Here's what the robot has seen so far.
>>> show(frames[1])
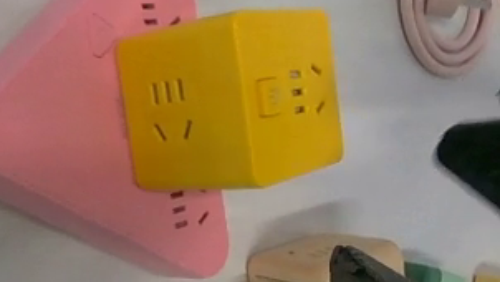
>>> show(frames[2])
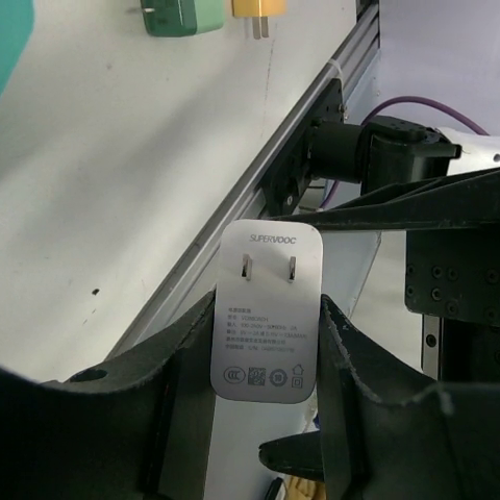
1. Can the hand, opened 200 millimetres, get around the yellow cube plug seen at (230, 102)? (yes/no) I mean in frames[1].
yes
